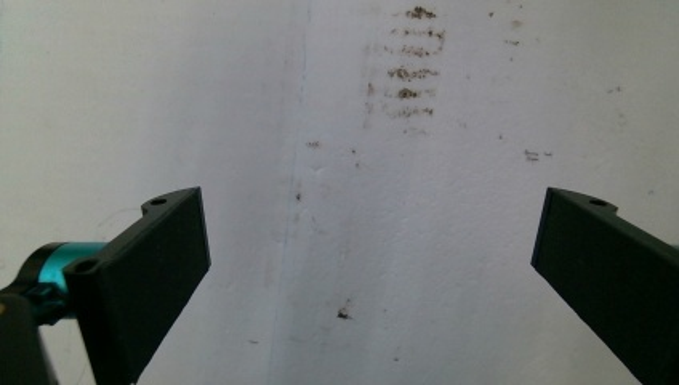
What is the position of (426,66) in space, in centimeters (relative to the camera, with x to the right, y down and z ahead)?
(4.9, -7.2, 19.7)

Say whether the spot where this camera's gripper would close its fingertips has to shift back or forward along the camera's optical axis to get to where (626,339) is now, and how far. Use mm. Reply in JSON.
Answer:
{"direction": "back", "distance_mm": 42}

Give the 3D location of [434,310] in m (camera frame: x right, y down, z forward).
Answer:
(0.057, 0.071, 0.208)

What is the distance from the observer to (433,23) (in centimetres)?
19.5

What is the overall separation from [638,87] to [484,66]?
0.088 meters

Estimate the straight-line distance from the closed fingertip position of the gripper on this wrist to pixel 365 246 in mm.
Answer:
96

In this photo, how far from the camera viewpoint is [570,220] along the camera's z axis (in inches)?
3.41

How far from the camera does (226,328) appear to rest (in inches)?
8.35

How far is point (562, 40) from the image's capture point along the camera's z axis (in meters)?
0.195

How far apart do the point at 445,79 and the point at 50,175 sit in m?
0.241

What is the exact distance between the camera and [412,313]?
0.685 feet

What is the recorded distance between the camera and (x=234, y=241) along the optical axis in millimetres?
208

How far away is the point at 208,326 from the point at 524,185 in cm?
20.7

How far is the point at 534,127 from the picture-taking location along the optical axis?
0.199m

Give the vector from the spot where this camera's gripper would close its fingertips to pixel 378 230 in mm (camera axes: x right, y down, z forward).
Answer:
(13, 15, 92)

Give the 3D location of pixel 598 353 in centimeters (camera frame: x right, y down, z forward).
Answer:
(15.6, 9.7, 20.9)

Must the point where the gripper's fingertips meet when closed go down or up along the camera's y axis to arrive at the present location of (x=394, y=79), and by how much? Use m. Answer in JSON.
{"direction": "up", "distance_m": 0.072}

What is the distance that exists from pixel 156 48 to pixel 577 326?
29.8 cm

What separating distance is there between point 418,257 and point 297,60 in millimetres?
135

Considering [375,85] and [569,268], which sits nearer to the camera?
[569,268]

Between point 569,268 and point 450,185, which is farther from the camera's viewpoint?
point 450,185

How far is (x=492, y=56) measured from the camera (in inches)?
7.72

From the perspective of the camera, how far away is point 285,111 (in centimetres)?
20.1

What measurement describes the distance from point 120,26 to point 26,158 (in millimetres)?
97
